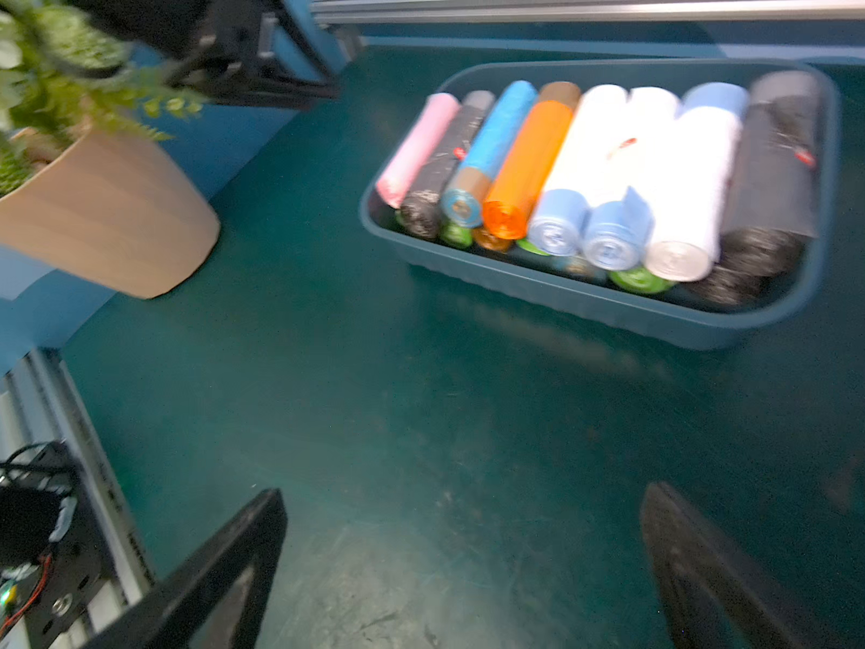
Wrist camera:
The lateral move that lines the hand up with the pink roll at (417, 147) is 4cm to the left.
The move that takes the tool tip to the blue roll at (467, 187), in its own frame, is 1cm to the right, 4cm up and 27cm forward.
The left/right gap between the gripper fingers and the grey roll at (421, 210) measures 3cm to the left.
In the pointing direction, the distance still to close between the jaws and the pink roll at (417, 147) is 35cm.
The forward distance from the fingertips along the gripper's pointing direction to the grey roll at (421, 210) is 28cm.
